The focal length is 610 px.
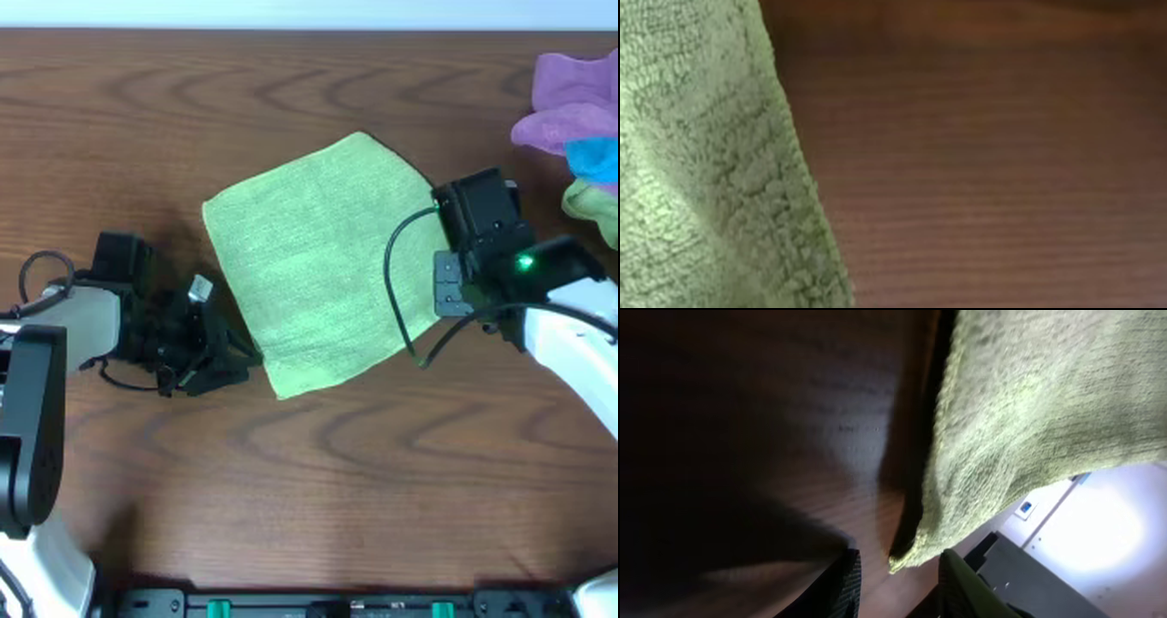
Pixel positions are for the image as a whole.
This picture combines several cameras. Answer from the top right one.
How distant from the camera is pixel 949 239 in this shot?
8.35 inches

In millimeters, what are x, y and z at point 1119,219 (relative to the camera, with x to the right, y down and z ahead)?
(79, 23, 227)

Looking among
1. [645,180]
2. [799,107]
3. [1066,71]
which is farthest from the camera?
[1066,71]

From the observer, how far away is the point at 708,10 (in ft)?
0.483

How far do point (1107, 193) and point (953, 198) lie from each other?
5.7cm

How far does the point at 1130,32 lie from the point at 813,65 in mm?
114

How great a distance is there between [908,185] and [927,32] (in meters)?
0.052

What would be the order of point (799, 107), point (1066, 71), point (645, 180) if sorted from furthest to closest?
1. point (1066, 71)
2. point (799, 107)
3. point (645, 180)

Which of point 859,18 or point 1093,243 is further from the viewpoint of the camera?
point 1093,243

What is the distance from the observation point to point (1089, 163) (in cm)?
22.4

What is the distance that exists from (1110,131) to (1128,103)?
0.012 meters

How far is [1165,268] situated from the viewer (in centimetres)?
23.2

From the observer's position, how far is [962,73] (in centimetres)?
21.2

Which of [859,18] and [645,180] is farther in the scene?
[859,18]

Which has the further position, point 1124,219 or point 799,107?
point 1124,219

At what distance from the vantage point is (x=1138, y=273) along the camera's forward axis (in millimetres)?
229

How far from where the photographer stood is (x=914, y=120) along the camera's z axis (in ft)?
0.683

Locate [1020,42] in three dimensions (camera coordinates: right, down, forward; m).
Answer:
(0.043, -0.039, 0.217)

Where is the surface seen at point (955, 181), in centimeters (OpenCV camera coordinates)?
(2.0, 1.0, 21.2)

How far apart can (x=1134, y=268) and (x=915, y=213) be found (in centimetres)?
8.3

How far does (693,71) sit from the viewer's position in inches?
5.67

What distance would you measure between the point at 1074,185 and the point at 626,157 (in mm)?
151

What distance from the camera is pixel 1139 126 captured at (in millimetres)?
228
